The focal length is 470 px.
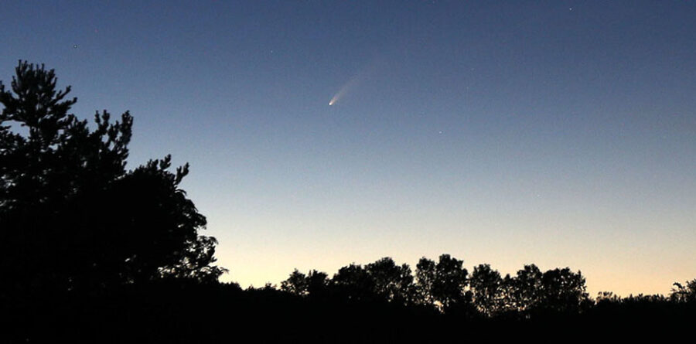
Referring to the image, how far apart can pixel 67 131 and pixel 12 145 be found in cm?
235

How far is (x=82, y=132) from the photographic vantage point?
905 inches

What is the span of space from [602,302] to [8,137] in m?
26.3

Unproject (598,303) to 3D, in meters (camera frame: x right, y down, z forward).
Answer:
(9.05, 4.76, 16.92)

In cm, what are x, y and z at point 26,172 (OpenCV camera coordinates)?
(-1476, 4, 2148)

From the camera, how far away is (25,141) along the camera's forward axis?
2225 centimetres

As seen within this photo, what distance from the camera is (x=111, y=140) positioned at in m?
24.0

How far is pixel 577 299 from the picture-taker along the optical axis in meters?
21.3

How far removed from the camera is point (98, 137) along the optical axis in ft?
76.4

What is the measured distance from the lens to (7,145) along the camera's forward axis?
21672 millimetres

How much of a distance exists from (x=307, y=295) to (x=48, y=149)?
1434 centimetres

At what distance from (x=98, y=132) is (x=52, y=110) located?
254 centimetres

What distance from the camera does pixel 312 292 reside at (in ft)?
75.1

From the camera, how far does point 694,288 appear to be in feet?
133

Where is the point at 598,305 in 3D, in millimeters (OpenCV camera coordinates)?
(8895, 4757, 16625)

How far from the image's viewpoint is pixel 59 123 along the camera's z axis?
23.2 metres

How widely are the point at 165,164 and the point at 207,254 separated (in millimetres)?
6194

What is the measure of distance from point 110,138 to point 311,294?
12913 millimetres
